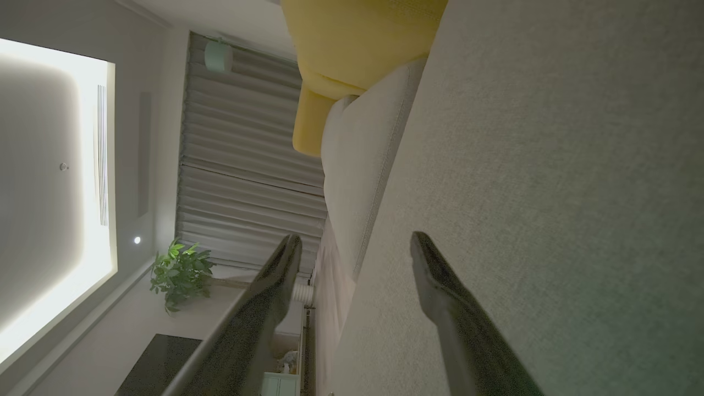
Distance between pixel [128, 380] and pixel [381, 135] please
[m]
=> 2.93 m.
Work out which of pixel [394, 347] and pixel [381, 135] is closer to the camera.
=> Pixel [394, 347].
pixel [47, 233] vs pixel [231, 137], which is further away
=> Pixel [231, 137].
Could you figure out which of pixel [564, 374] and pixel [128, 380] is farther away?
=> Pixel [128, 380].
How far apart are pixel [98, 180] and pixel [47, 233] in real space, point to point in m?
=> 0.65 m.
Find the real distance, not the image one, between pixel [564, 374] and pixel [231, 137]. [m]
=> 3.88 m.
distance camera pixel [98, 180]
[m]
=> 2.54 m.
